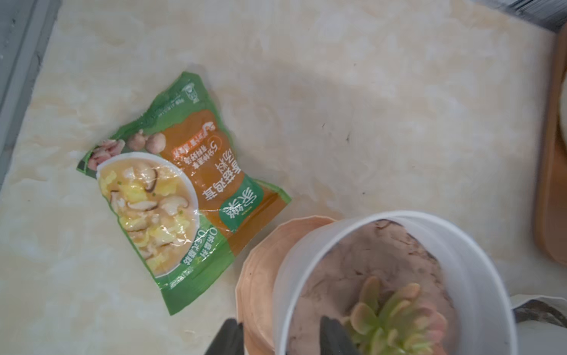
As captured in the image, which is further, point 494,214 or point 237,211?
point 494,214

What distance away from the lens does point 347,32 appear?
0.272 metres

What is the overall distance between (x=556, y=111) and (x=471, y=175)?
0.387 ft

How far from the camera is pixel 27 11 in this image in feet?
0.737

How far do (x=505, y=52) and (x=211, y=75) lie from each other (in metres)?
0.329

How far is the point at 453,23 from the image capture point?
11.61 inches

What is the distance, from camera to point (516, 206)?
0.288 m

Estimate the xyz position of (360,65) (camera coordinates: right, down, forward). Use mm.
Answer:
(80, -109, 272)

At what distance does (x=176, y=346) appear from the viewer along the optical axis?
21.8 cm

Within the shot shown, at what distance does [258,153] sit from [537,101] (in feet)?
1.066

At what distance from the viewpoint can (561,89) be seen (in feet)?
0.964

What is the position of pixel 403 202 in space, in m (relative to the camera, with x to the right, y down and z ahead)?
(0.122, 0.024, 0.267)

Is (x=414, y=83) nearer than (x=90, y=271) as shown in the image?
No

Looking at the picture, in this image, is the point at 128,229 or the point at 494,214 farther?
the point at 494,214

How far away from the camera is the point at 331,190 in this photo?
25.5 cm

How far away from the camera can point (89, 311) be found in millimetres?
208

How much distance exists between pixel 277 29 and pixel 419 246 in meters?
0.222

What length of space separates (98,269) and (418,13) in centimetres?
39.6

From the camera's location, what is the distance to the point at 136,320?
0.701ft

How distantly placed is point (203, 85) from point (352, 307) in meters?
0.212

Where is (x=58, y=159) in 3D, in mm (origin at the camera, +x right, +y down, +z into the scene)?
(-195, -14, 214)
